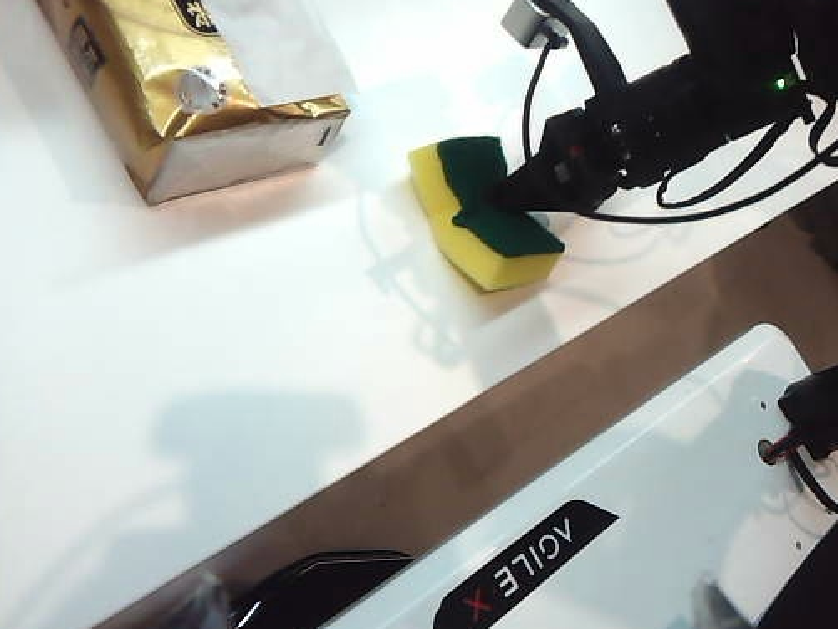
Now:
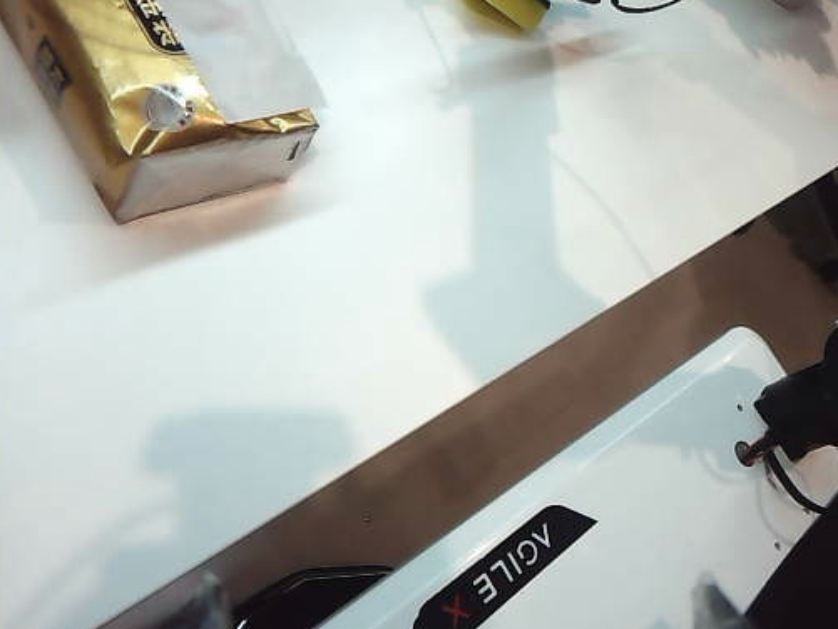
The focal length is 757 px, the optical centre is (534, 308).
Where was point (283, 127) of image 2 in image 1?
[315, 112]
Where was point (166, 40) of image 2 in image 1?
[200, 22]
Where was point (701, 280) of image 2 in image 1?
[721, 279]
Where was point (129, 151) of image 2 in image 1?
[162, 133]
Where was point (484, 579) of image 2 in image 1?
[505, 572]
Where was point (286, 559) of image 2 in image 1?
[301, 542]
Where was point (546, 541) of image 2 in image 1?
[567, 535]
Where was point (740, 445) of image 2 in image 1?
[763, 444]
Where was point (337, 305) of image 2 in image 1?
[363, 293]
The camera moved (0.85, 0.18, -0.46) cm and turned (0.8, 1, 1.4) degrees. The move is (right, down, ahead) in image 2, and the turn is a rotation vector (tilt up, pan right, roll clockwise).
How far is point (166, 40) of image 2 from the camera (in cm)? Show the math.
In image 1: (200, 22)
Lens distortion: small
With the camera's turn undone = (200, 22) rotated by (-0.8, -1, -1.4) degrees = (179, 40)
Parallax in x = 179 − 166 = 13 px
Pixels from centre = 179 − 534 = -355 px
Depth = (focal length × move right − pixels from centre × move ahead) / parallax = (757 × 0.85 − (-355) × (-0.46)) / 13 = (643.45 − 163.3) / 13 = 480.15 / 13 = 36.9 cm
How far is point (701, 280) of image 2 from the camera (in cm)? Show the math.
In image 1: (721, 279)
Lens distortion: small
With the camera's turn undone = (721, 279) rotated by (-0.8, -1, -1.4) degrees = (706, 285)
Parallax in x = 706 − 701 = 5 px, too small to triangulate
Estimated depth ≈ 175.5 cm
